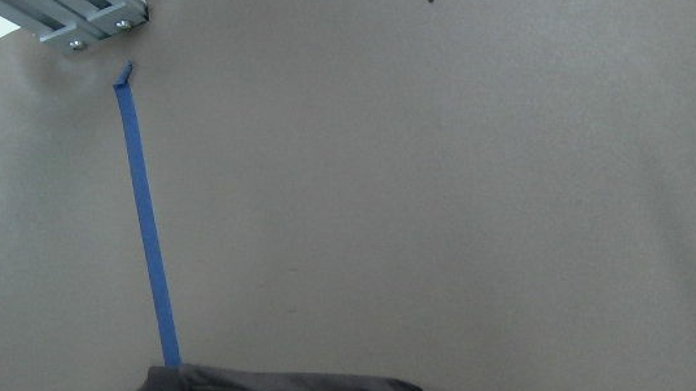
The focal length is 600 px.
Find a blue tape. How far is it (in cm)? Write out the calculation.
Pixel: (122, 84)
Edges: (121, 70), (170, 365)
Apparent size = sqrt((170 - 121)^2 + (365 - 70)^2) = 299 px
Actual size ≈ 17.5 cm
Distance from the camera = focal length * actual size / apparent size = 600 * 17.5 / 299 = 35.1 cm
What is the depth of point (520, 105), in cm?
29.0
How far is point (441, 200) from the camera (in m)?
0.296
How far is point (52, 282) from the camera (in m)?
0.356
